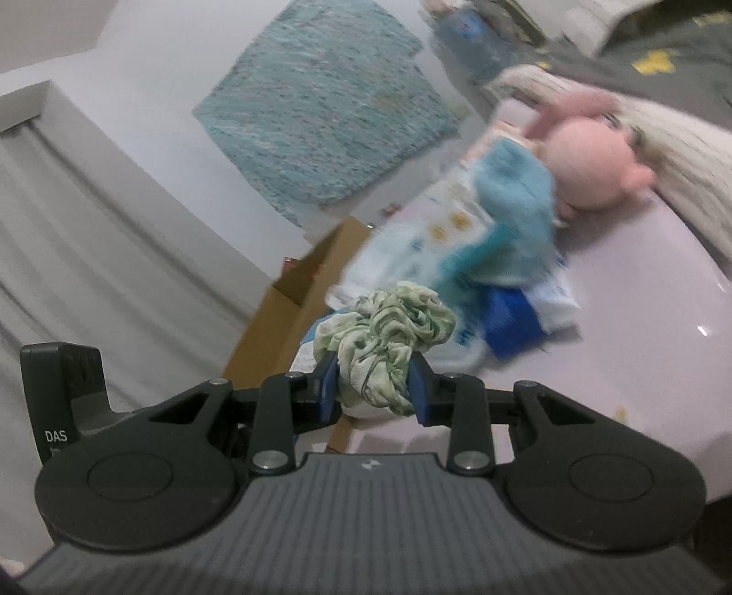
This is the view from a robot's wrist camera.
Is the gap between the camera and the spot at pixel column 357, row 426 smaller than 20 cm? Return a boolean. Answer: false
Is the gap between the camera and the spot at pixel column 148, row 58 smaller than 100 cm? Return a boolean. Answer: false
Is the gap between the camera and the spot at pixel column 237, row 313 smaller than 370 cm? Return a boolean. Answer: true
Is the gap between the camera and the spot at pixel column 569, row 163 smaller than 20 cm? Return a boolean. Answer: false
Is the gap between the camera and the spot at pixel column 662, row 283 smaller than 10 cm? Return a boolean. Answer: false
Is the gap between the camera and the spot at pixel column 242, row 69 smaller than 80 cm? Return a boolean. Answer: false
